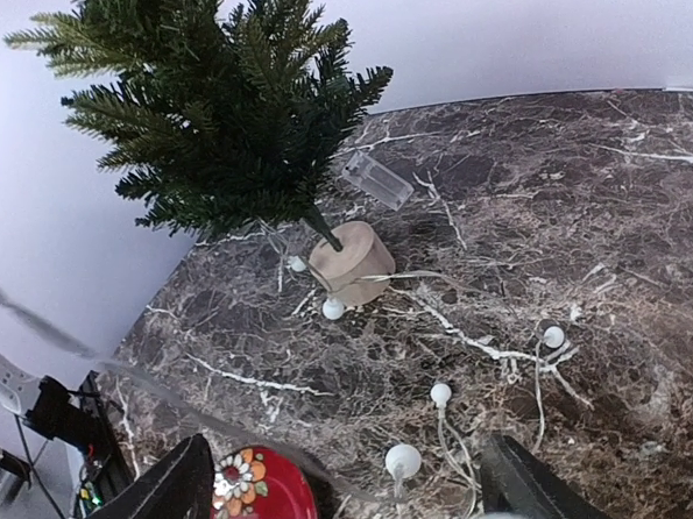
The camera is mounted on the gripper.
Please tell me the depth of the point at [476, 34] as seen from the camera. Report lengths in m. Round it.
0.49m

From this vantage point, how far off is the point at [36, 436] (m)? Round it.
0.61m

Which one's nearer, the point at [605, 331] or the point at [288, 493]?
the point at [605, 331]

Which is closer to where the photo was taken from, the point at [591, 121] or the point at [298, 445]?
the point at [298, 445]

